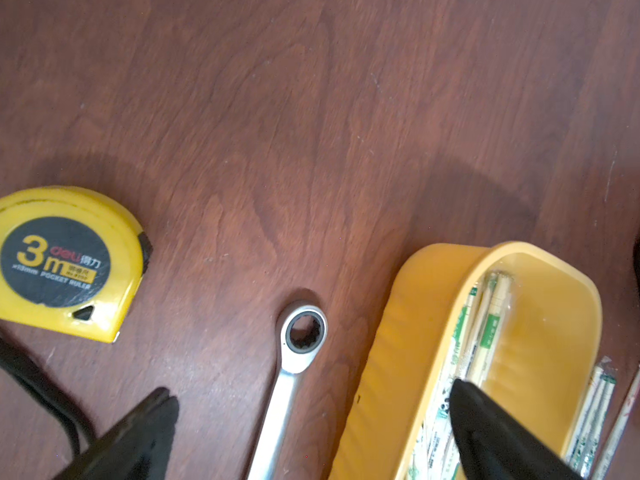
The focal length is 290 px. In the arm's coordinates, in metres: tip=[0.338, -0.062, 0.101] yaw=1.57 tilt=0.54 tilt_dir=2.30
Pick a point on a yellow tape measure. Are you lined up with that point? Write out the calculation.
Yellow tape measure: at (44, 263)
Where the gripper would land: (259, 298)
Gap right in the picture ≈ -0.088 m
Gap up in the picture ≈ 0.034 m
Picture right, in the arm's axes = (cos(yaw), sin(yaw)) = (cos(1.57), sin(1.57)) = (0.001, 1.000)
Picture up, in the arm's axes = (-sin(yaw), cos(yaw)) = (-1.000, 0.001)
Move = gap right × picture right + gap up × picture up = -0.088 × (0.001, 1.000) + 0.034 × (-1.000, 0.001) = (-0.034, -0.088) m
Goal = tip + move = (0.338, -0.062) + (-0.034, -0.088) = (0.304, -0.150) m
Distance to move = √((-0.034)² + (-0.088)²) = 0.094 m
Lined up (within 0.02 m)? 0.094 ≥ 0.02, so no
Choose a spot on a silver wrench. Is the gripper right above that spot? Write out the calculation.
Silver wrench: at (295, 366)
Where the gripper would land: (259, 298)
Gap right in the picture ≈ 0.019 m
Gap up in the picture ≈ -0.041 m
Picture right, in the arm's axes = (cos(yaw), sin(yaw)) = (cos(1.57), sin(1.57)) = (0.001, 1.000)
Picture up, in the arm's axes = (-sin(yaw), cos(yaw)) = (-1.000, 0.001)
Move = gap right × picture right + gap up × picture up = 0.019 × (0.001, 1.000) + (-0.041) × (-1.000, 0.001) = (0.041, 0.019) m
Goal = tip + move = (0.338, -0.062) + (0.041, 0.019) = (0.379, -0.043) m
Distance to move = √(0.041² + 0.019²) = 0.045 m
Lined up (within 0.02 m)? 0.045 ≥ 0.02, so no
